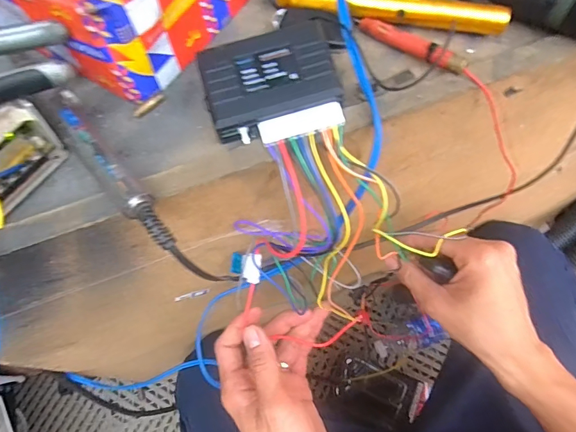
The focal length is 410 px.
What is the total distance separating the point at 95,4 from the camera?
0.229m

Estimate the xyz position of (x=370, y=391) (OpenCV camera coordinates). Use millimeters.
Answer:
(160, 343, 806)

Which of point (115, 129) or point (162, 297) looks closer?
point (115, 129)

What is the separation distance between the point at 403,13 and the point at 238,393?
319 millimetres

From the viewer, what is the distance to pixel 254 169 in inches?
10.47

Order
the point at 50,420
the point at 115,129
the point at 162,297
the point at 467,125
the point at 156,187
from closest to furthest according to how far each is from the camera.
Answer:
the point at 156,187 → the point at 115,129 → the point at 467,125 → the point at 162,297 → the point at 50,420

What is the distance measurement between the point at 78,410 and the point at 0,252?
73.9cm

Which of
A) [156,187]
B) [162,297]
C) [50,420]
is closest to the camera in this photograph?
[156,187]

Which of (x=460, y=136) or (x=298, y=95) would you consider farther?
(x=460, y=136)

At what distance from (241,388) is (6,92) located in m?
0.268

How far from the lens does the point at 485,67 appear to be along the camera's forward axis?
28.4 centimetres

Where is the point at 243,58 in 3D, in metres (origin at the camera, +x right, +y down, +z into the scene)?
(-0.029, -0.102, 0.267)

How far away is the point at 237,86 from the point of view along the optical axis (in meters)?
0.261

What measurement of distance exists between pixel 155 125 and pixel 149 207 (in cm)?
7.7

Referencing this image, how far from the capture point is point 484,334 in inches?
13.90

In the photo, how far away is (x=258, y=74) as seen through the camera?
264 millimetres

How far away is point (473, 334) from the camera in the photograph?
0.357 meters

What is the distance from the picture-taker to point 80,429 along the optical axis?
82.5 centimetres

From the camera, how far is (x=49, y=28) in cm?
24.4

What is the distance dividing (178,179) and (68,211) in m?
0.071

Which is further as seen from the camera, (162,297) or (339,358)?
(339,358)

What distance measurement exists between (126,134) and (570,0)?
0.302 m

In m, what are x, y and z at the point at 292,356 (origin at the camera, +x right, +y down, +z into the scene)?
(0.004, 0.130, 0.385)
